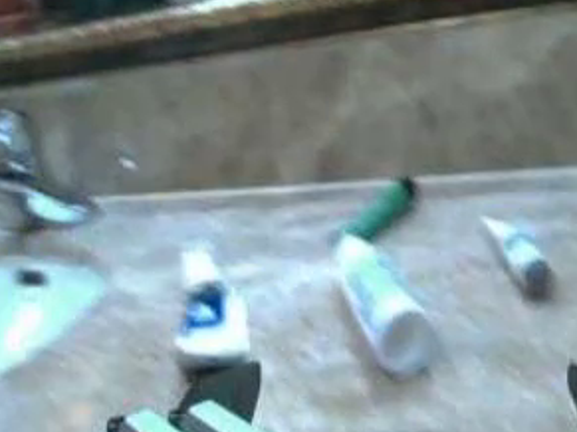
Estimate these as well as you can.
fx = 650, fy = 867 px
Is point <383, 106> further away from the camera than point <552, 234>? yes
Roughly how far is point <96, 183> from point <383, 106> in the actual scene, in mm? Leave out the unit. 428
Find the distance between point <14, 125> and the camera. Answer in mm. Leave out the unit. 825
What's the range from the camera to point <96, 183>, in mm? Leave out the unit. 929
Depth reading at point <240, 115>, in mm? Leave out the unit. 802
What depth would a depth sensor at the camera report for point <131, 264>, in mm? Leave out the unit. 694
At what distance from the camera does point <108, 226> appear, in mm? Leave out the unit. 827
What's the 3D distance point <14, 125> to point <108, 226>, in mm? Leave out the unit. 142
